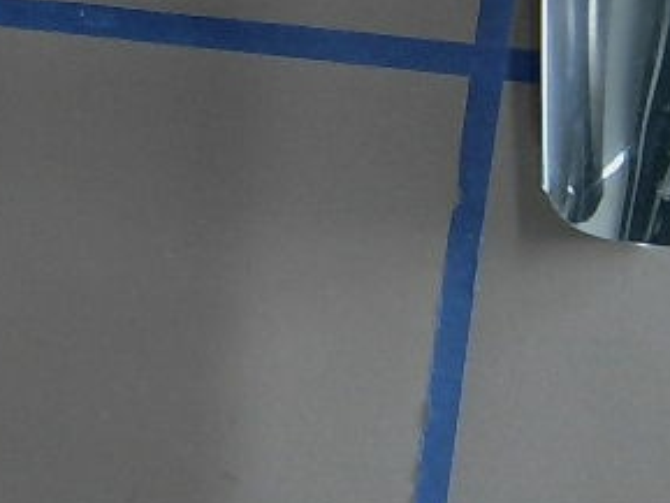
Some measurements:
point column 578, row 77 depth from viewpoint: 31.7 cm
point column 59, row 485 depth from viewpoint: 34.5 cm
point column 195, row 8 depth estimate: 32.9 cm
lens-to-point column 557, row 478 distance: 34.8 cm
